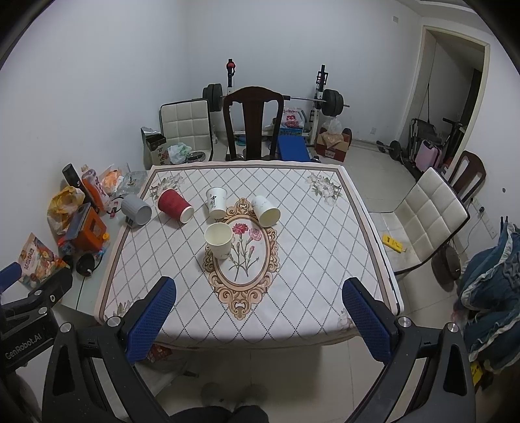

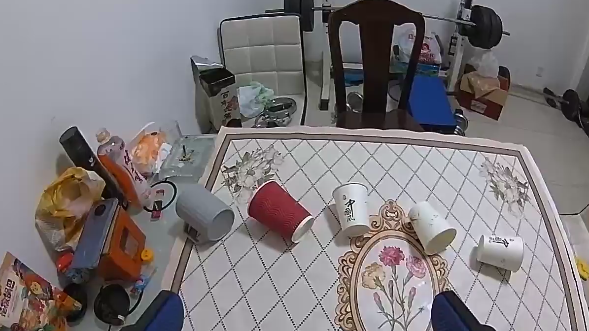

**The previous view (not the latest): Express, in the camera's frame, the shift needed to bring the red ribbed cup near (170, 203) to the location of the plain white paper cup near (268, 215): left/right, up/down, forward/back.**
Right: 311 mm, down: 39 mm and forward: 4 mm

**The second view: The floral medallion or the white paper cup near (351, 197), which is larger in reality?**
The floral medallion

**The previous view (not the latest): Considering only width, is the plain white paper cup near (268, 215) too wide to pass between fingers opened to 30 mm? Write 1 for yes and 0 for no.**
1

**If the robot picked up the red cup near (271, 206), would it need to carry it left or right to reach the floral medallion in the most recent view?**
Right

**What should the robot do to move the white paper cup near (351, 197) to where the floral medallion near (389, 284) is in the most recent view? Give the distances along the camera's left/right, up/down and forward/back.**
Right: 67 mm, down: 159 mm and back: 48 mm

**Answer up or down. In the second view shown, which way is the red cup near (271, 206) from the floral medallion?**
Up

